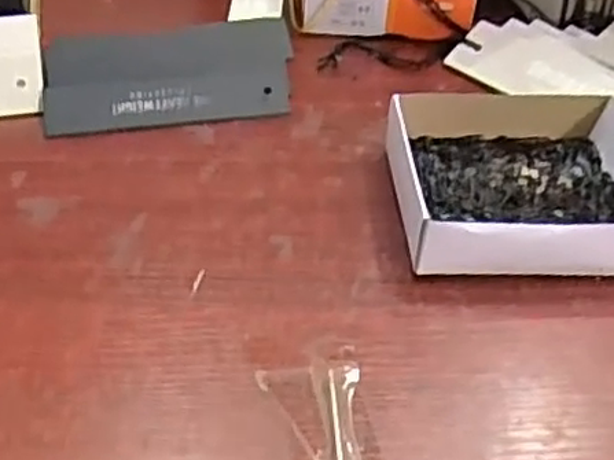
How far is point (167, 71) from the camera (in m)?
0.464
